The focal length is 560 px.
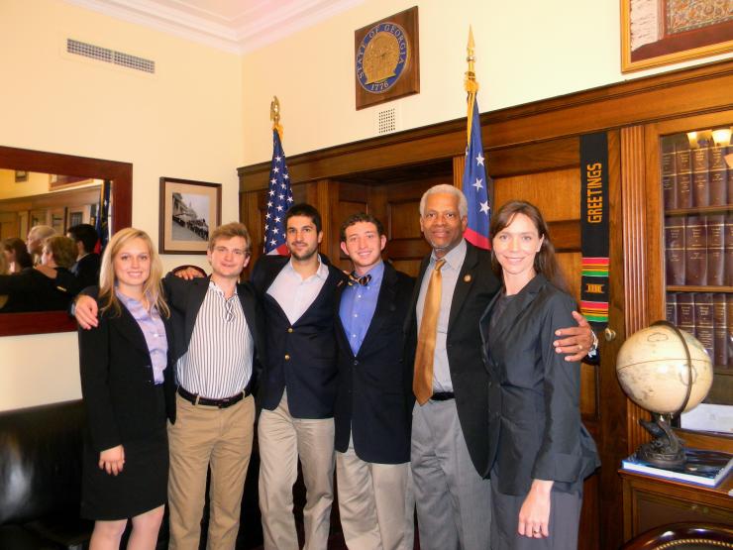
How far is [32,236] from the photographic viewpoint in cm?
325

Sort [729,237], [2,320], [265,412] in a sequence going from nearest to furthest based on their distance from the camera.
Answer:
[729,237], [265,412], [2,320]

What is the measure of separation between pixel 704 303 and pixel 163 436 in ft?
7.46

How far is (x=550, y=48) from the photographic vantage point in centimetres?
274

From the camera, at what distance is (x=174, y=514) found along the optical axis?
2.47 metres

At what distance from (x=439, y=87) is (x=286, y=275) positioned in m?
1.42

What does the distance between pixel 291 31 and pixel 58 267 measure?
2.26 m

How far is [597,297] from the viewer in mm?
2506

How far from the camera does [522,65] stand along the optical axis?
2.84m

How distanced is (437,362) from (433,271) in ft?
1.27

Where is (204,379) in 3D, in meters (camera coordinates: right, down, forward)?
(-0.70, 0.45, 2.44)

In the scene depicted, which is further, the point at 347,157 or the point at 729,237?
the point at 347,157

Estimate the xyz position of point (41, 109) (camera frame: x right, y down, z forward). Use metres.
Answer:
(-1.98, -1.01, 3.42)

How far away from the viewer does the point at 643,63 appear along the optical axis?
242cm

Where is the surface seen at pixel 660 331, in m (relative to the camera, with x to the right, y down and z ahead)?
(1.05, 0.20, 2.01)

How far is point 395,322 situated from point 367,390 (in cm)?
32

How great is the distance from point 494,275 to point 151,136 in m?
2.86

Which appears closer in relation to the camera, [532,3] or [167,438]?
[167,438]

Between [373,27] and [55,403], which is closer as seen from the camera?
[55,403]

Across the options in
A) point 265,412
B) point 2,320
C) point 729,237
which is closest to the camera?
point 729,237

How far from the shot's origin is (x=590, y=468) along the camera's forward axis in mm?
1683

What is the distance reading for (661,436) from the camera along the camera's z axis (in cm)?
208

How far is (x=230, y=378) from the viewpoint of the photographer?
8.12 ft
